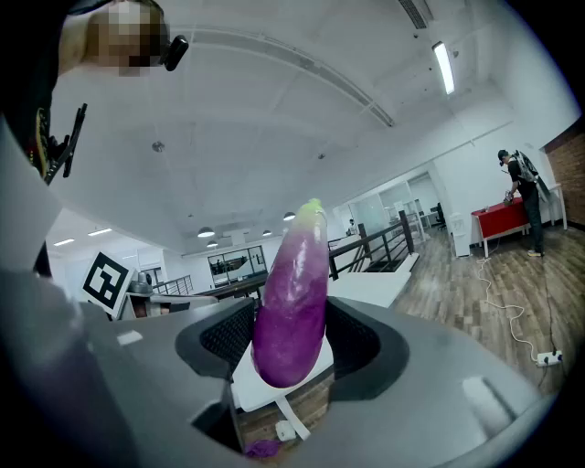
Depth estimate for the spot at pixel column 365, row 178, please. Use feet.
Around 12.0 ft.

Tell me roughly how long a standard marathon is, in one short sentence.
A standard marathon is about 42.2 kilometres long.

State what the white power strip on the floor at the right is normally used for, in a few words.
Powering electrical devices

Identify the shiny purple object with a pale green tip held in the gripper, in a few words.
An eggplant

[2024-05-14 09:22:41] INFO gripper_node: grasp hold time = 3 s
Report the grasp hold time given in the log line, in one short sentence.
The grasp hold time is 3 s.

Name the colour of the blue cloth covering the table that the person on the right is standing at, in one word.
Red

